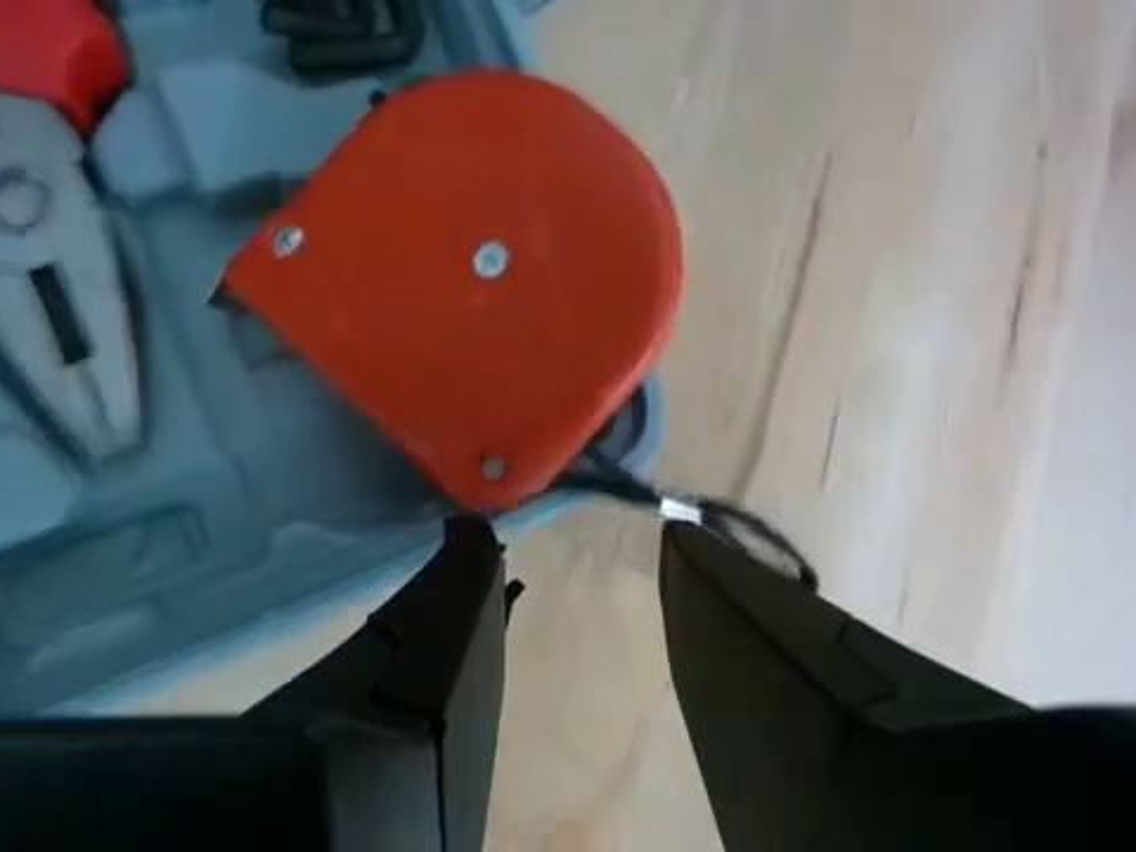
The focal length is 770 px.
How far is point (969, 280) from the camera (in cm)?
19.6
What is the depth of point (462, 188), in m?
0.111
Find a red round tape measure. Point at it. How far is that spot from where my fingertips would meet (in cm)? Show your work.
Where the fingertips would meet: at (594, 558), depth: about 10.9 cm
Red round tape measure: at (457, 273), depth: about 10.9 cm
Forward = object depth - fingertip depth = 10.9 - 10.9 = 0.0 cm
Right of the fingertips: about -1.9 cm
Down from the fingertips: about -4.0 cm
Straight-line distance = sqrt(forward^2 + right^2 + down^2) = sqrt(0.0^2 + (-1.9)^2 + (-4.0)^2) = 4.4 cm
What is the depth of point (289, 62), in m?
0.131
